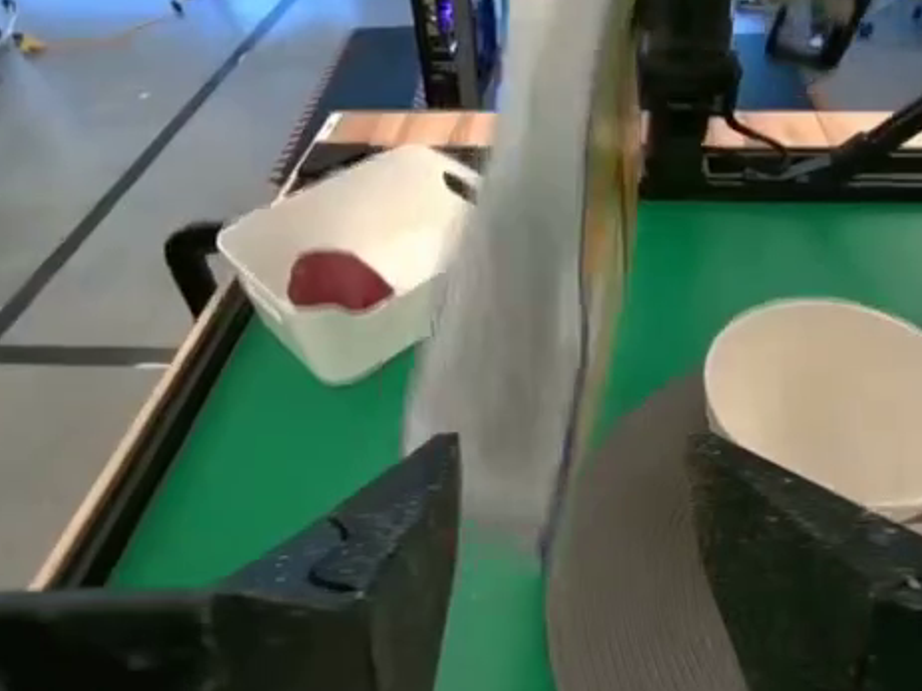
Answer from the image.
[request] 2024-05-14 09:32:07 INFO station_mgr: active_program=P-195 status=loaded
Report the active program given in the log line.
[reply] P-195
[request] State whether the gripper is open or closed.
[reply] The gripper is open.
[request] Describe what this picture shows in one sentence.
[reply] A gripper's dark fingers reach over a green tabletop with a white bin holding a dark-red object, a round cream-coloured container on a grey ribbed mat, and a blurry pale item in the middle.
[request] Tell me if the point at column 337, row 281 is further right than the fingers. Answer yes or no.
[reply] no
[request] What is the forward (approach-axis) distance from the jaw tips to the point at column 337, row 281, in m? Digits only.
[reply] 0.357
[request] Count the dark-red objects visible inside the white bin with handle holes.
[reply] There is one dark-red object visible in the bin.
